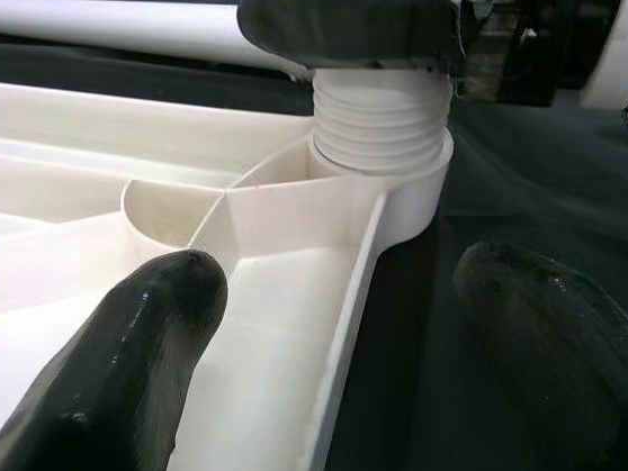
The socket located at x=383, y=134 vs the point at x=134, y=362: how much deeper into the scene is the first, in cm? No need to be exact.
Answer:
~10 centimeters
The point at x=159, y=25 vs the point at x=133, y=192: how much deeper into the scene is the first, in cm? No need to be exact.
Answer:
~13 centimeters
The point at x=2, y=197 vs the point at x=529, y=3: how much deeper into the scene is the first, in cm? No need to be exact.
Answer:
~8 centimeters
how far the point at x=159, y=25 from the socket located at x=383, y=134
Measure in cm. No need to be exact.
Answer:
~22 centimeters
